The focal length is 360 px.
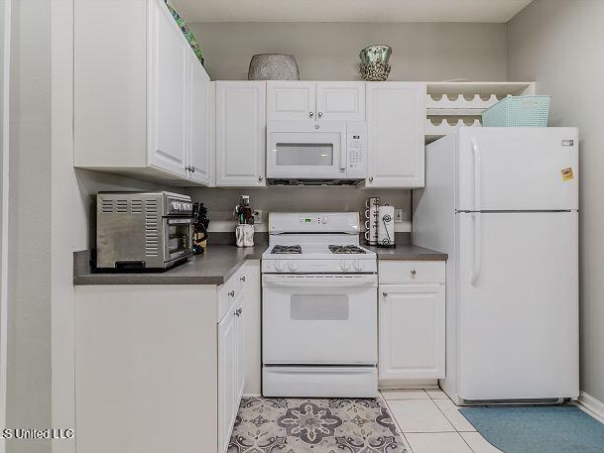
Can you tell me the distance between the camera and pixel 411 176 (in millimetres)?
2673

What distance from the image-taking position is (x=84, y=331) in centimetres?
147

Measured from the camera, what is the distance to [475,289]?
2169 millimetres

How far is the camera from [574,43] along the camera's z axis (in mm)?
2275

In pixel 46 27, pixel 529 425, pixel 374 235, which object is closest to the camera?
pixel 46 27

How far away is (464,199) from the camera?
215 centimetres

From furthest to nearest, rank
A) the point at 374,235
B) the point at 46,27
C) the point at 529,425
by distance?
the point at 374,235 > the point at 529,425 > the point at 46,27

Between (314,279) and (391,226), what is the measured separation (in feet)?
2.68

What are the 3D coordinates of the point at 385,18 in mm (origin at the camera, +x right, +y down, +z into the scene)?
(668, -1671, 2922)

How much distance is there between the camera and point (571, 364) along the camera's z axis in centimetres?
217

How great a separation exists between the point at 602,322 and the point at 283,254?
1.90 meters

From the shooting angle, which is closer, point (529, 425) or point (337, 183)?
point (529, 425)

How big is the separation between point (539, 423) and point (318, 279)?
146 cm

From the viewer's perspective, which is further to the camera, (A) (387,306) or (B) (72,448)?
(A) (387,306)

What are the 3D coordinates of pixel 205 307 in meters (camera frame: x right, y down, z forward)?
(-0.39, 0.33, 1.49)

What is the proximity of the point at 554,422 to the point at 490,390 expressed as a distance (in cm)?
34

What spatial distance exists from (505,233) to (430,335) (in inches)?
30.9

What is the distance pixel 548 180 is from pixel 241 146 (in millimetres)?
1982

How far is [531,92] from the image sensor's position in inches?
105

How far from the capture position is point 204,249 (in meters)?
2.50

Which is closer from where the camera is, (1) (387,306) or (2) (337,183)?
(1) (387,306)

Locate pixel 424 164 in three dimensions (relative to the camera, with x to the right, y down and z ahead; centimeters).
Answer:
(91, -46, 269)

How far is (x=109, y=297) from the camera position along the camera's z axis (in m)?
1.48
